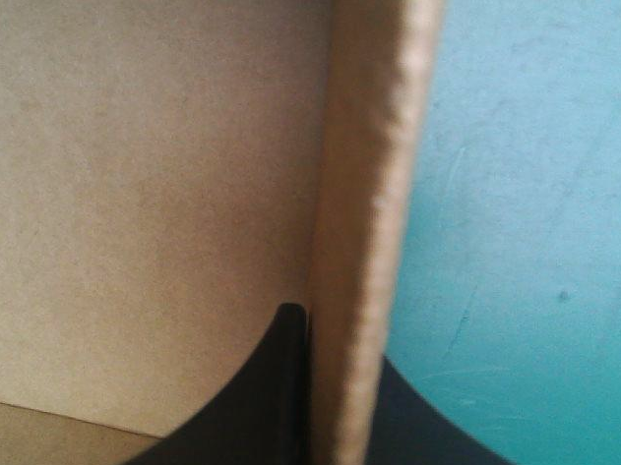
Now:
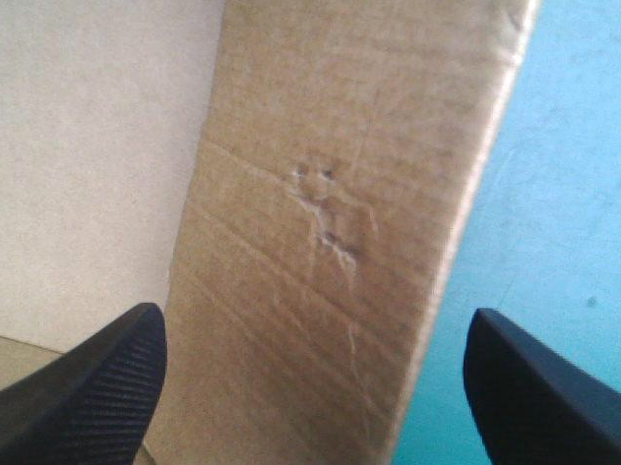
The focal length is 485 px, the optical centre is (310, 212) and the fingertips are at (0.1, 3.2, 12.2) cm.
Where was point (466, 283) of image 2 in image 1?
[431, 288]
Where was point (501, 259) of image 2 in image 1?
[464, 260]
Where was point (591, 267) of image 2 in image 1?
[559, 260]
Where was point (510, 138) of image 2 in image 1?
[459, 135]
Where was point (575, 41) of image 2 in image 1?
[514, 31]
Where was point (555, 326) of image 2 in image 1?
[528, 324]
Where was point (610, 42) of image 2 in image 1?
[550, 29]
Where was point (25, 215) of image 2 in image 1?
out of view
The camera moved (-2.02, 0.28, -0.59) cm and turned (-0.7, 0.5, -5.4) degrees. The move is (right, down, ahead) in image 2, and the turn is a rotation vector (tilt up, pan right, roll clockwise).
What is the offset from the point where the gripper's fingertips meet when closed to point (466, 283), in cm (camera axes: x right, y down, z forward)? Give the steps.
Match in image 1: (431, 288)
Lens distortion: small
Corrected for the turn = (431, 288) rotated by (0.7, -0.5, 5.4) degrees = (419, 293)
Shift in x = 419 - 466 = -47 px
Pixels from centre = 419 - 310 = 109 px
Depth = (focal length * move right - pixels from centre * move ahead) / shift = (485 * (-2.02) - 109 * (-0.59)) / (-47) = (-979.7 - (-64.31)) / (-47) = -915.39 / (-47) = 19.5 cm
Right of the camera = (x - centre x) * depth / focal length = (466 - 310) * 19.5 / 485 = 6.3 cm
Down from the camera = (y - centre y) * depth / focal length = (283 - 212) * 19.5 / 485 = 2.9 cm
From the fingertips = (right, down, depth) - fingertips = (6.3, 2.9, 19.5) - (0.1, 3.2, 12.2) = (6.2, -0.3, 7.3) cm
Between the fingers? no
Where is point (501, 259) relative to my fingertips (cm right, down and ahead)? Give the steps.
Match in image 1: (464, 260)
Lens distortion: small
Corrected for the turn = (464, 260) rotated by (0.7, -0.5, 5.4) degrees = (454, 268)
Shift in x = 454 - 501 = -47 px
Pixels from centre = 454 - 310 = 144 px
Depth = (focal length * move right - pixels from centre * move ahead) / shift = (485 * (-2.02) - 144 * (-0.59)) / (-47) = (-979.7 - (-84.96)) / (-47) = -894.74 / (-47) = 19.0 cm
Right of the camera = (x - centre x) * depth / focal length = (501 - 310) * 19.0 / 485 = 7.5 cm
Down from the camera = (y - centre y) * depth / focal length = (259 - 212) * 19.0 / 485 = 1.8 cm
From the fingertips = (right, down, depth) - fingertips = (7.5, 1.8, 19.0) - (0.1, 3.2, 12.2) = (7.4, -1.4, 6.8) cm
Between the fingers? no
